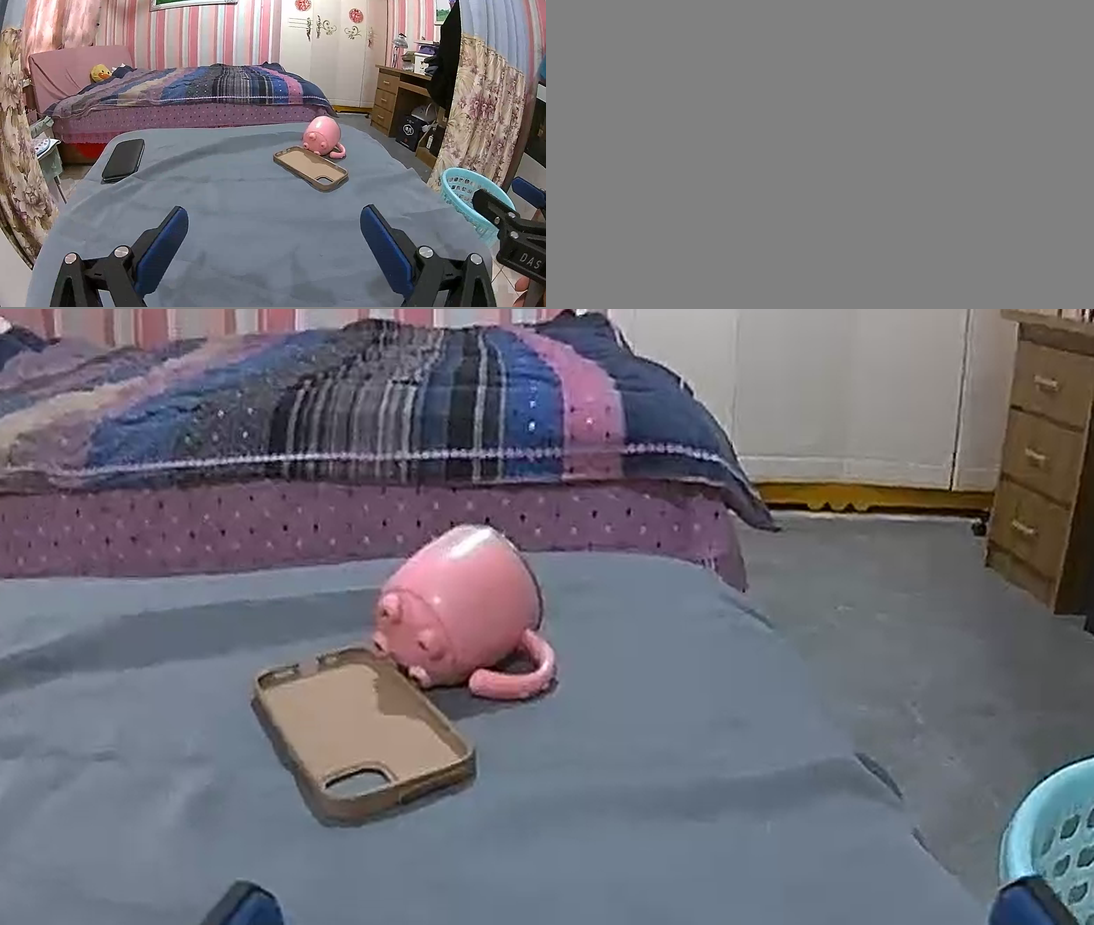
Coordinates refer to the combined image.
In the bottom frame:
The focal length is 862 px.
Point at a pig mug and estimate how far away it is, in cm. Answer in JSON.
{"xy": [464, 598], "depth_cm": 44.4}
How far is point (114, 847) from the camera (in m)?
0.312
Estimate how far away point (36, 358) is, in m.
2.258
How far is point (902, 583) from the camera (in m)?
2.162
